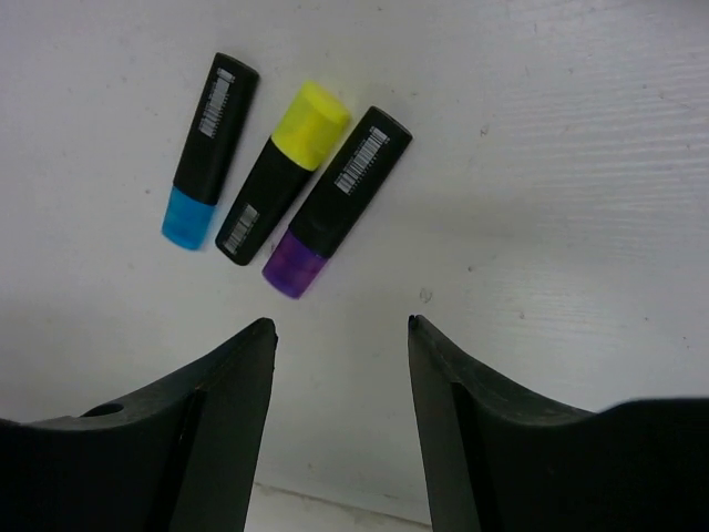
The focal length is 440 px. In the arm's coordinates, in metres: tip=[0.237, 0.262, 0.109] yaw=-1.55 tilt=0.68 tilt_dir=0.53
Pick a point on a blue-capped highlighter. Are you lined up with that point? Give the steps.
Blue-capped highlighter: at (229, 88)
Going straight down, the gripper lands at: (405, 263)
Gap right in the image ≈ -0.081 m
Gap up in the image ≈ 0.085 m
Image right, in the arm's axes = (cos(yaw), sin(yaw)) = (cos(-1.55), sin(-1.55)) = (0.021, -1.000)
Image up, in the arm's axes = (-sin(yaw), cos(yaw)) = (1.000, 0.021)
Move = gap right × image right + gap up × image up = -0.081 × (0.021, -1.000) + 0.085 × (1.000, 0.021) = (0.083, 0.083) m
Goal = tip + move = (0.237, 0.262) + (0.083, 0.083) = (0.320, 0.345) m
Length of the move = √(0.083² + 0.083²) = 0.117 m
Lined up (within 0.02 m)? 0.117 ≥ 0.02, so no
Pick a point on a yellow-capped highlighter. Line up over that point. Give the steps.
Yellow-capped highlighter: at (316, 119)
Going straight down, the gripper lands at: (405, 263)
Gap right in the image ≈ -0.037 m
Gap up in the image ≈ 0.070 m
Image right, in the arm's axes = (cos(yaw), sin(yaw)) = (cos(-1.55), sin(-1.55)) = (0.021, -1.000)
Image up, in the arm's axes = (-sin(yaw), cos(yaw)) = (1.000, 0.021)
Move = gap right × image right + gap up × image up = -0.037 × (0.021, -1.000) + 0.070 × (1.000, 0.021) = (0.069, 0.038) m
Goal = tip + move = (0.237, 0.262) + (0.069, 0.038) = (0.306, 0.300) m
Length of the move = √(0.069² + 0.038²) = 0.079 m
Lined up already (within 0.02 m)? 0.079 ≥ 0.02, so no
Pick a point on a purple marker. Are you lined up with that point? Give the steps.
Purple marker: at (360, 166)
Going straight down, the gripper lands at: (405, 263)
Gap right in the image ≈ -0.017 m
Gap up in the image ≈ 0.048 m
Image right, in the arm's axes = (cos(yaw), sin(yaw)) = (cos(-1.55), sin(-1.55)) = (0.021, -1.000)
Image up, in the arm's axes = (-sin(yaw), cos(yaw)) = (1.000, 0.021)
Move = gap right × image right + gap up × image up = -0.017 × (0.021, -1.000) + 0.048 × (1.000, 0.021) = (0.048, 0.018) m
Goal = tip + move = (0.237, 0.262) + (0.048, 0.018) = (0.285, 0.280) m
Length of the move = √(0.048² + 0.018²) = 0.051 m
Lined up (within 0.02 m)? 0.051 ≥ 0.02, so no
